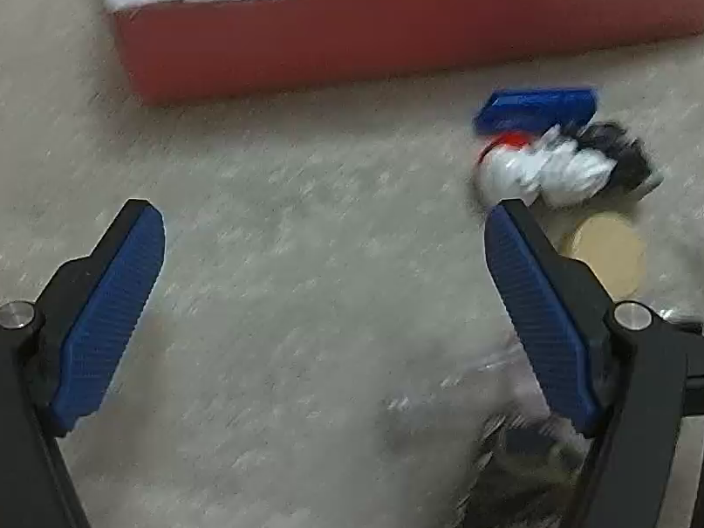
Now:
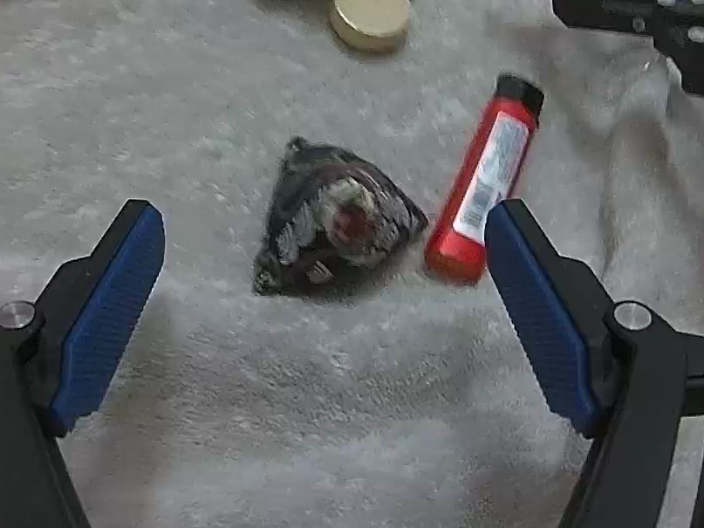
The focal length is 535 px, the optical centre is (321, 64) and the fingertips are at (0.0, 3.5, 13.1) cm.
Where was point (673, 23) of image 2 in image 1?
out of view
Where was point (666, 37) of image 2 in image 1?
out of view
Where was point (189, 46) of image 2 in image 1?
[396, 267]
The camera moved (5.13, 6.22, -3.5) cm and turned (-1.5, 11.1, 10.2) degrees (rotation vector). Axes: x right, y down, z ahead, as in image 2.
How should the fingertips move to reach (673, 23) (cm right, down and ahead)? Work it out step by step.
In image 1: out of view, so can't triangulate
Estimated depth ≈ 14.7 cm
Right of the camera ≈ 11.4 cm
Down from the camera ≈ -1.3 cm
From the fingertips = (right, down, depth) - fingertips = (11.4, -1.3, 14.7) - (0.0, 3.5, 13.1) = (11.4, -4.8, 1.6) cm
Between the fingers? no
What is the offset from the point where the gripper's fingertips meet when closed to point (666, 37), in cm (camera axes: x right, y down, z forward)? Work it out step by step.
In image 1: out of view, so can't triangulate
Estimated depth ≈ 15.0 cm
Right of the camera ≈ 11.3 cm
Down from the camera ≈ -0.9 cm
From the fingertips = (right, down, depth) - fingertips = (11.3, -0.9, 15.0) - (0.0, 3.5, 13.1) = (11.3, -4.4, 1.9) cm
Between the fingers? no
